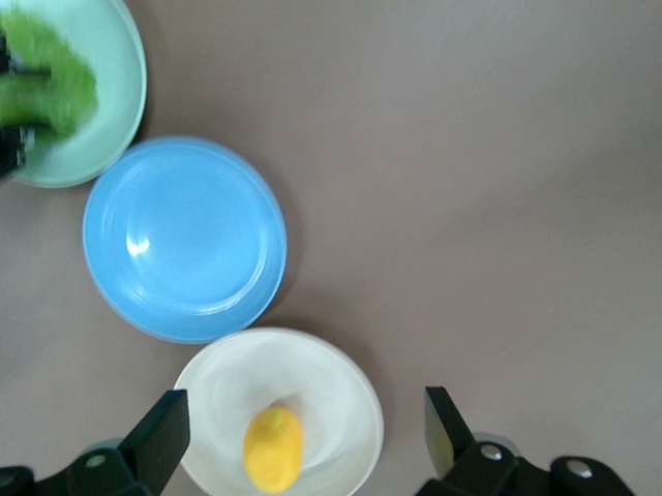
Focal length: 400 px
When adding a border on one side to centre the green plate at pixel column 99, row 30, which side is left without a border, left or right? Right
If the gripper shifted slightly left, as seen from its camera, would its distance to the lemon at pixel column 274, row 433 become smaller or larger? Smaller
